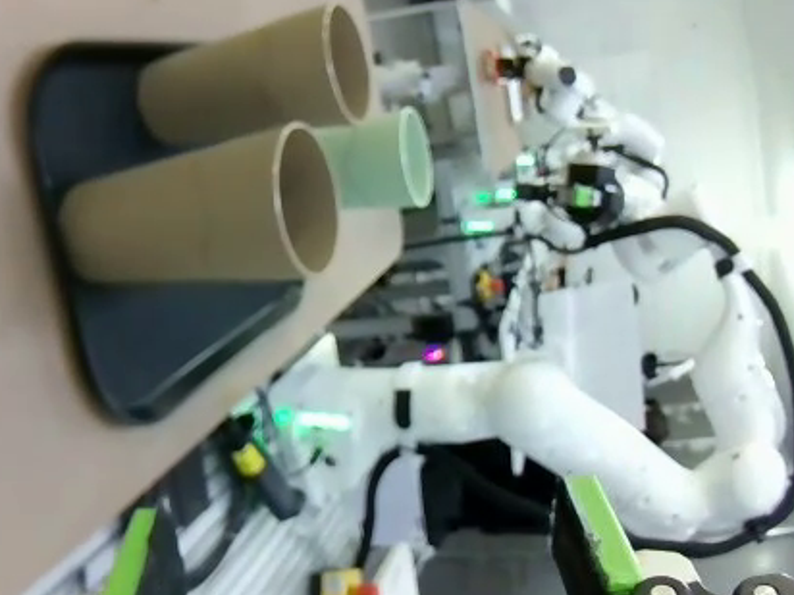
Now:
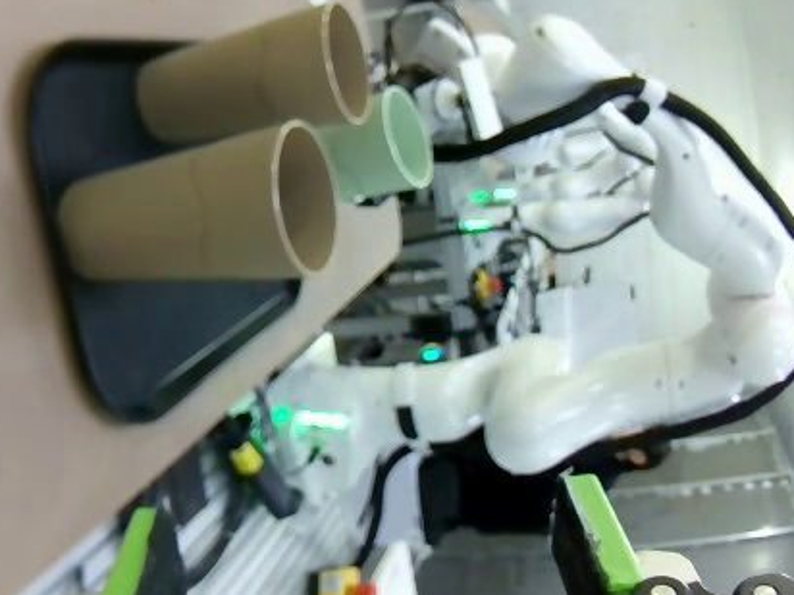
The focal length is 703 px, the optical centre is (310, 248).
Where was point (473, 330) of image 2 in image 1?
[475, 331]
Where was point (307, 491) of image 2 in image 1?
[309, 493]
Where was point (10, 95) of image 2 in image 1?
[12, 98]
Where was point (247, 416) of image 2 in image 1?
[249, 418]
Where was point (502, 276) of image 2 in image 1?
[504, 276]
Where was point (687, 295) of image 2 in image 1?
[689, 296]
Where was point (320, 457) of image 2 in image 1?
[322, 458]
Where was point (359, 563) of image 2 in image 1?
[360, 564]
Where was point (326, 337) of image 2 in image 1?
[328, 339]
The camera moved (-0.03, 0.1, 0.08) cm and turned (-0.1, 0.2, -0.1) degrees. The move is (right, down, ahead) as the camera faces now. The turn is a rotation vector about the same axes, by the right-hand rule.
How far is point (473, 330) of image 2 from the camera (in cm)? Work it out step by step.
In image 1: (475, 331)
Lens distortion: small
With the camera's turn undone = (475, 331) rotated by (0.1, -0.2, 0.1) degrees = (472, 330)
Parallax in x = 472 - 473 = -1 px, too small to triangulate
Depth ≈ 228.4 cm
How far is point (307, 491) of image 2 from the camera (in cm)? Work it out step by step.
In image 1: (309, 493)
Lens distortion: too large to triangulate
Depth ≈ 97.7 cm
